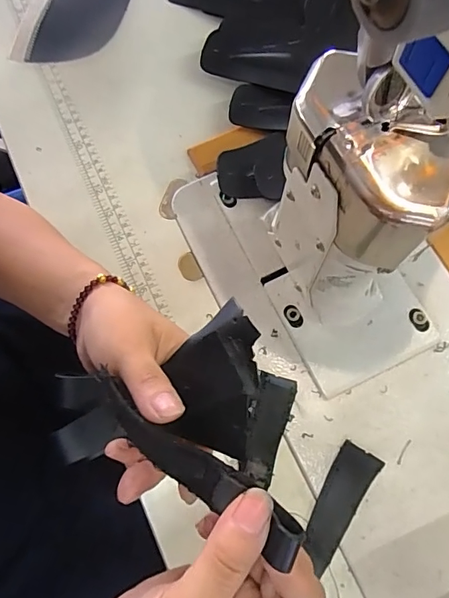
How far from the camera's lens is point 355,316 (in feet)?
1.147

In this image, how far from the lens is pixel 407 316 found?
354mm

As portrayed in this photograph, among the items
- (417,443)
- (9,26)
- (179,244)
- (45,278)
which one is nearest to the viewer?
(45,278)

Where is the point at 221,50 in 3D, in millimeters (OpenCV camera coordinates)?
(-3, -237, 416)

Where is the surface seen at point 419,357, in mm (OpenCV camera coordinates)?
(147, 43, 352)

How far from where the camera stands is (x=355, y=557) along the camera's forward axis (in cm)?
32.0

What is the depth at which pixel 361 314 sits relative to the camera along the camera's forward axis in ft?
1.151

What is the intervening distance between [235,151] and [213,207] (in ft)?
0.169

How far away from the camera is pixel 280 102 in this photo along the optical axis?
400 millimetres

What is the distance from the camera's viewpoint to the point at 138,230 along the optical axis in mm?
382

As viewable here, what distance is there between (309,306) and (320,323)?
0.015 meters

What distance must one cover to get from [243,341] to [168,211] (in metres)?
0.200

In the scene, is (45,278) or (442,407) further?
(442,407)

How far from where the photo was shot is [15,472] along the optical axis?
38.6 centimetres

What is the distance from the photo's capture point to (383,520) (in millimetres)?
327

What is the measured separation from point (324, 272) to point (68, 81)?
317mm

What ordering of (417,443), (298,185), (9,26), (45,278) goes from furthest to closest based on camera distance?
(9,26), (417,443), (45,278), (298,185)

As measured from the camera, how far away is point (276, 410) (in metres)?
0.339

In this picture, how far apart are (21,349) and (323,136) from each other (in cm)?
39.4

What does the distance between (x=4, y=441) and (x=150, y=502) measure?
0.492 feet

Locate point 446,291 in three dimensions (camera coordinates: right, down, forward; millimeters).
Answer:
(175, -7, 368)

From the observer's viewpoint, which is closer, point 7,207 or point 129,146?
point 7,207

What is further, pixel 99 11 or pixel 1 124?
pixel 99 11
